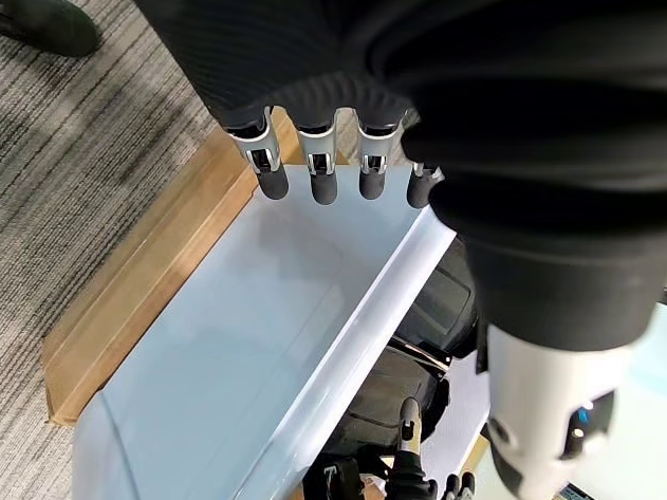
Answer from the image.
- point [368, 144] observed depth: 15.1 centimetres
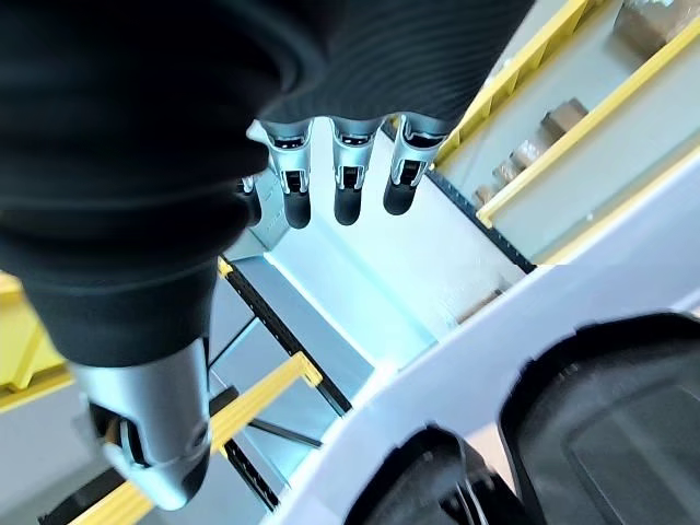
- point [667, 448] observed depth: 14.5 centimetres
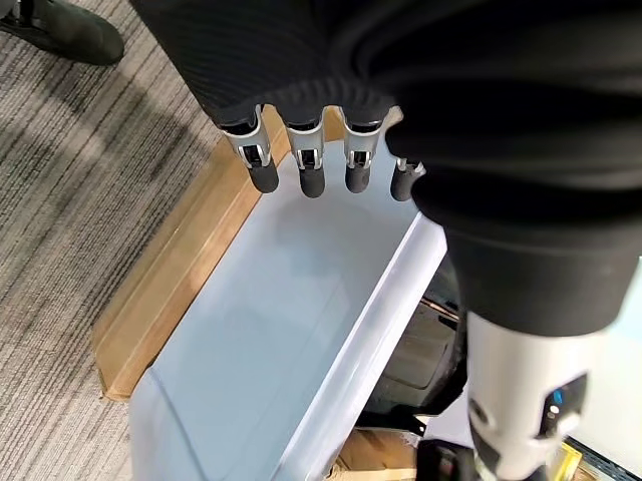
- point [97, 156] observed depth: 46.5 centimetres
